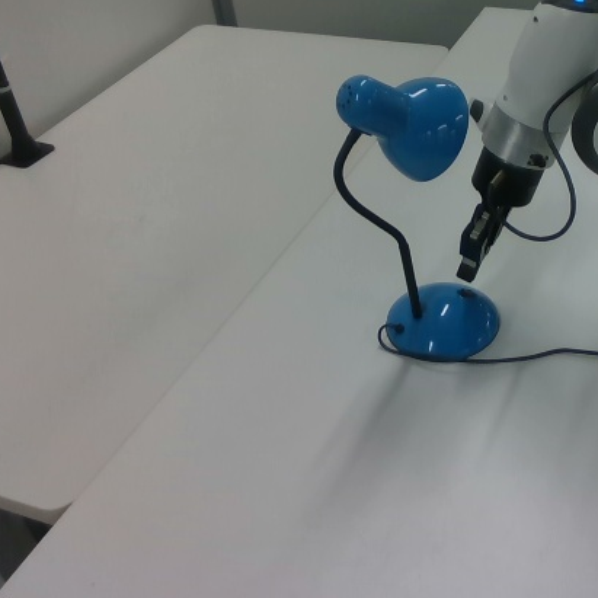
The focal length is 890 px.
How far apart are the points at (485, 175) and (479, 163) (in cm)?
1.7
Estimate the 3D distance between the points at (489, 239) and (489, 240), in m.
0.002
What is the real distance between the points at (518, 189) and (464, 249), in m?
0.095
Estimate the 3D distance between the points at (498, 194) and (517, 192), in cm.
2.1
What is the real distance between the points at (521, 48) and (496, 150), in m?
0.111
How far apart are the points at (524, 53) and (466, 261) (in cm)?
26.8
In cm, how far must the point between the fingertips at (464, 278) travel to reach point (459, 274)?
1.8
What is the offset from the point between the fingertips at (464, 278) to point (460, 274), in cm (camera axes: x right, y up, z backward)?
-0.6, 0.6, 1.6
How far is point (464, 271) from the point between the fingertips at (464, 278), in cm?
2.2
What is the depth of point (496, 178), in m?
0.974
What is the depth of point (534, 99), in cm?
91.7
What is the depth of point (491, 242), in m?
1.031
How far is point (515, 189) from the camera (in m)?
0.976
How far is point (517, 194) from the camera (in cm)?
98.1
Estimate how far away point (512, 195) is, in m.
0.980
